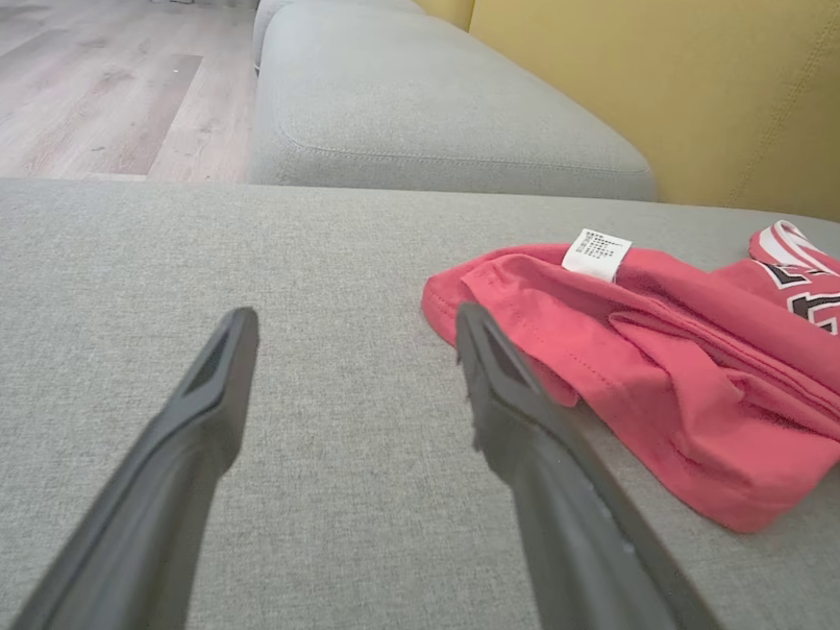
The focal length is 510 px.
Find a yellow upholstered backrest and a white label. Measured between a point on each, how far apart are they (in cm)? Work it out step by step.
Yellow upholstered backrest: pixel (773, 33), depth ≈ 60.3 cm
White label: pixel (597, 252), depth ≈ 25.6 cm
Gap across the image ≈ 48.6 cm
Depth gap = 60.3 - 25.6 = 34.7 cm
Straight-line distance = sqrt(gap across the image^2 + depth gap^2) = sqrt(48.6^2 + 34.7^2) = 59.7 cm
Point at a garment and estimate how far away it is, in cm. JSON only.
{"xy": [764, 370], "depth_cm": 22.1}
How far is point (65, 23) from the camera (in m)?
2.477
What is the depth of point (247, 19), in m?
3.045
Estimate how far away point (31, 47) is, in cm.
205.7
